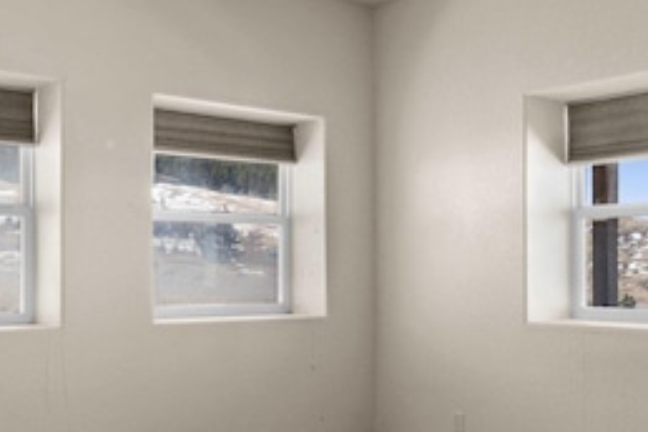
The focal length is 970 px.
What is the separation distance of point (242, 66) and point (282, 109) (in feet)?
1.05

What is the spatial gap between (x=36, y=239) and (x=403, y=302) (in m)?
1.98

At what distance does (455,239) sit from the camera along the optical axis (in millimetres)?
5118

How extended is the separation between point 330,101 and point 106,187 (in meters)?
1.43

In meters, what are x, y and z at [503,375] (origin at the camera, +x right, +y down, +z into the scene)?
(0.92, 0.82, 4.82)

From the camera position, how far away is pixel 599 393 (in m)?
4.35

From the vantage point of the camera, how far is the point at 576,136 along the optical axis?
486 cm

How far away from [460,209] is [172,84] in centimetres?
160

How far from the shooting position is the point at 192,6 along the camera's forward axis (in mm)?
5014

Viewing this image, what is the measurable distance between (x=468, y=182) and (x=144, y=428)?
2057 mm

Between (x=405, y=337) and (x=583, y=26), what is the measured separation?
198cm

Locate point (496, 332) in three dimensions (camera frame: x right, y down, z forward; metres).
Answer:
(0.89, 0.60, 4.87)

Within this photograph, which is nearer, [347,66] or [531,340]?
[531,340]

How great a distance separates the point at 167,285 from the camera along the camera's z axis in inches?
202

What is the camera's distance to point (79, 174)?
4.60 metres

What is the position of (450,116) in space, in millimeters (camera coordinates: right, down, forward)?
(685, -525, 5174)

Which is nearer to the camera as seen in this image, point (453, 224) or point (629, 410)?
point (629, 410)

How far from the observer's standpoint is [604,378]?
4.33 m

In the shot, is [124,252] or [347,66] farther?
[347,66]

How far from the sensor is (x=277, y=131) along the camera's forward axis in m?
5.57

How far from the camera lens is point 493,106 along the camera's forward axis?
4931 mm
